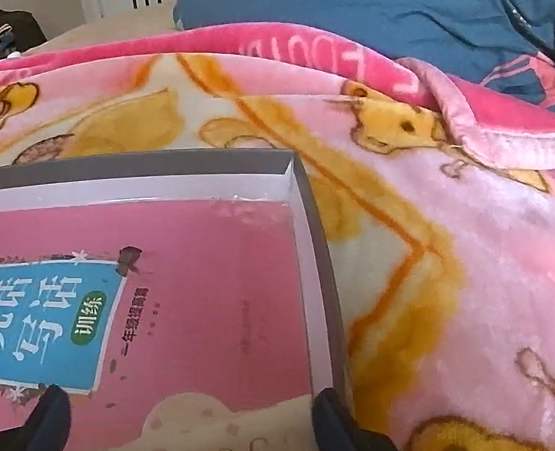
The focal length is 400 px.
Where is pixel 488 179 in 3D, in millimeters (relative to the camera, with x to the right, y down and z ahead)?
(176, -44, 296)

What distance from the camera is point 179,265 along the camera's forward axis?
216 millimetres

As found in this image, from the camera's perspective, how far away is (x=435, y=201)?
0.273 meters

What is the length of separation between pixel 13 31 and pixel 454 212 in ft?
7.333

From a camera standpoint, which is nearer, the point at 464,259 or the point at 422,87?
the point at 464,259

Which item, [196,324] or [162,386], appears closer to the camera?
[162,386]

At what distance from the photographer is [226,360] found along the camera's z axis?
170 mm

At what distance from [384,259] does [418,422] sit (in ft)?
0.330

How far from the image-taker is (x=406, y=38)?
41.5 cm

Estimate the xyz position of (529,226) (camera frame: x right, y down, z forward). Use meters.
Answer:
(0.185, -0.008, 0.250)

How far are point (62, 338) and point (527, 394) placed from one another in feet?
0.771

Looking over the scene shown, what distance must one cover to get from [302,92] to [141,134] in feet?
0.551

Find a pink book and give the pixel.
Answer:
(215, 321)

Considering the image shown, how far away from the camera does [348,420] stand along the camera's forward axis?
9.5cm

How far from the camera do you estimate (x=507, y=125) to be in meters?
0.353

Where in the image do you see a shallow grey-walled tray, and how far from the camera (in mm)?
[325,282], 173 mm

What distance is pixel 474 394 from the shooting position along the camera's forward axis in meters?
0.161

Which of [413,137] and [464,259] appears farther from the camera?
[413,137]

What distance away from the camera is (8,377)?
0.147 meters
